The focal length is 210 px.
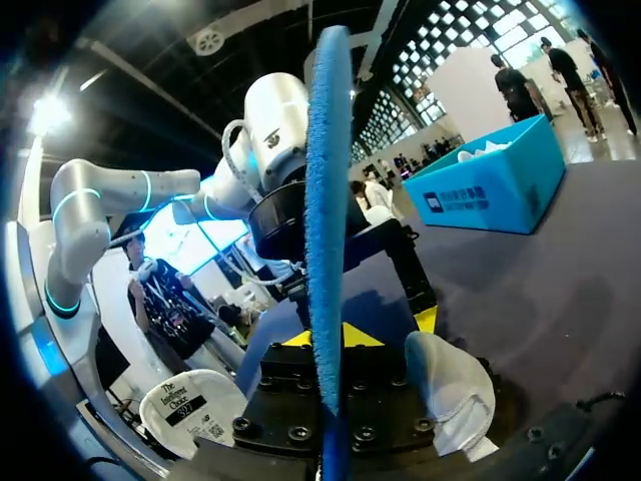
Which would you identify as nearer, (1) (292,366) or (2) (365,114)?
(1) (292,366)

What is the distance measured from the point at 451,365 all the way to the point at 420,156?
24.979 ft

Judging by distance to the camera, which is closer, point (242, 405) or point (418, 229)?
point (242, 405)

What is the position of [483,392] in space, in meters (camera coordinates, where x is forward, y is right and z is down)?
(0.063, 0.071, 0.070)

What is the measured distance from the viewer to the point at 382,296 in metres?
0.396

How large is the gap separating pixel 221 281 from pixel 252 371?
4.286 meters

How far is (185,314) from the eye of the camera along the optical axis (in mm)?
1057

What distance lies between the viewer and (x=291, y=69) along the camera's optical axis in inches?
158.46

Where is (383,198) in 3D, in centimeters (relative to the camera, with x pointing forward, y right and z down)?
(198.5, 47.2, -46.2)

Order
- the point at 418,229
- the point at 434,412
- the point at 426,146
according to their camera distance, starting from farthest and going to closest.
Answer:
1. the point at 426,146
2. the point at 418,229
3. the point at 434,412

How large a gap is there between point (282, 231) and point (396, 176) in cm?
741.3

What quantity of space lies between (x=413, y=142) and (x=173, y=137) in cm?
731.6

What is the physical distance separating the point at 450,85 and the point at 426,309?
247.16 inches

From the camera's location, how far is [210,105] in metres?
3.646

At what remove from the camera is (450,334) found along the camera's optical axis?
0.208m

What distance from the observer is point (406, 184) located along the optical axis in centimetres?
53.9

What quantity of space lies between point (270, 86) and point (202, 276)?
454.8 centimetres

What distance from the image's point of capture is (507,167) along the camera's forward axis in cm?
21.2

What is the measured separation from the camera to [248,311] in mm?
3684

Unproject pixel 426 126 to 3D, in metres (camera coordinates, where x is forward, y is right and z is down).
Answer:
(5.798, 3.080, -4.027)

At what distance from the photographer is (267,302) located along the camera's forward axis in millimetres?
4146

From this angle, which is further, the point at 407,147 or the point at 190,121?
the point at 407,147

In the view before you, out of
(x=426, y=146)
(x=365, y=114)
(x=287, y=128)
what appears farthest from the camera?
(x=365, y=114)
